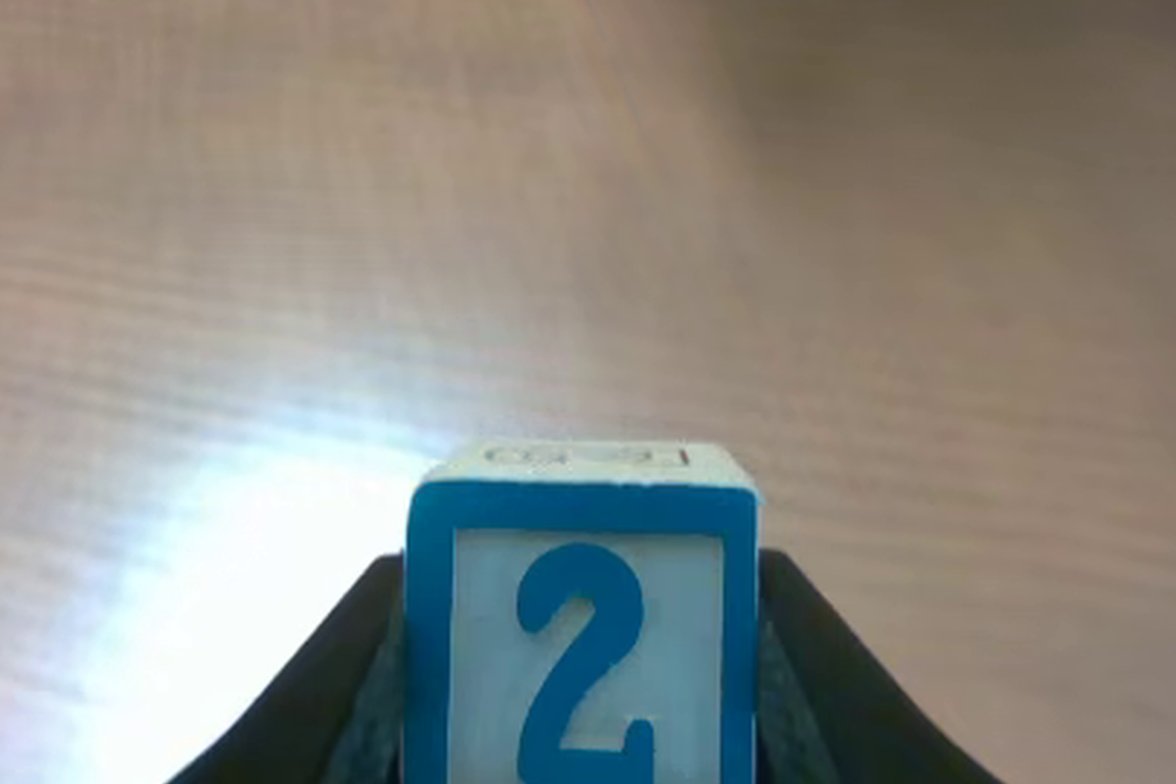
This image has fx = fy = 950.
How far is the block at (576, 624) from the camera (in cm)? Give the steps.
True size ≈ 2.9 cm
Edge pixels: (407, 624), (756, 624)
Size in the image = 756 − 407 = 349 px
Distance = focal length × true size ÷ size in the image = 950 × 2.9 ÷ 349 = 7.9 cm
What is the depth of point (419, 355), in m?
0.199
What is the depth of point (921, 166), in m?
0.188
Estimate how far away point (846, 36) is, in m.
0.187
